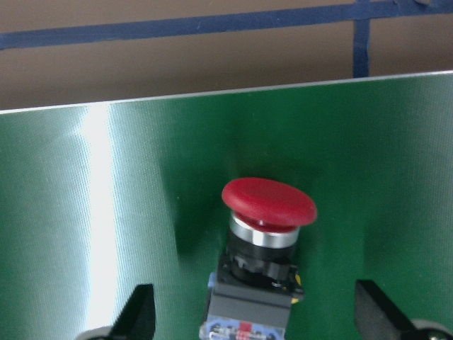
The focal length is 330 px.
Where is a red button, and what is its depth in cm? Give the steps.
Location: (277, 205)
Opposite edges: (221, 196), (316, 215)
Span in pixels = sqrt((316 - 221)^2 + (215 - 196)^2) = 97 px
Real span: about 4.2 cm
Depth = focal length * real span / span in pixels = 330 * 4.2 / 97 = 14.3 cm
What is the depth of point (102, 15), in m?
0.203
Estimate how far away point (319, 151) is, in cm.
15.1
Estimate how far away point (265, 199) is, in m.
0.137
